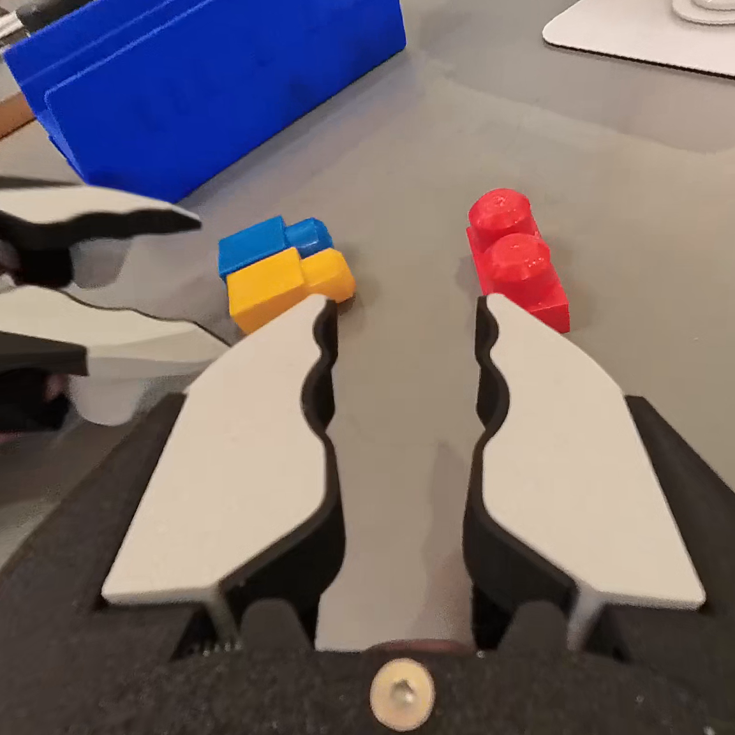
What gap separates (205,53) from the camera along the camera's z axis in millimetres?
348

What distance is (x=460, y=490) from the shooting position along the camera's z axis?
18.7 cm

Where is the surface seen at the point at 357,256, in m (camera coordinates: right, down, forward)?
(-0.004, -0.064, 0.288)

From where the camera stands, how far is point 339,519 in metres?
0.077

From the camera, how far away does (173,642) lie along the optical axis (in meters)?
0.061

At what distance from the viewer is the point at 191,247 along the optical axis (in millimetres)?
355

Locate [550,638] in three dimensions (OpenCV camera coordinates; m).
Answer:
(0.021, 0.030, 0.057)

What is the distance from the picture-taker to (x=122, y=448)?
0.280ft

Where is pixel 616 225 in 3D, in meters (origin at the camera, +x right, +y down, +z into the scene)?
(0.120, -0.069, 0.233)

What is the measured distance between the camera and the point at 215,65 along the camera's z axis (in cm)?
35.7

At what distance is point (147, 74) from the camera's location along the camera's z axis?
33.7cm

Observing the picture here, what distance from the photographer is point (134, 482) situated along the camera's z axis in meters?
0.080
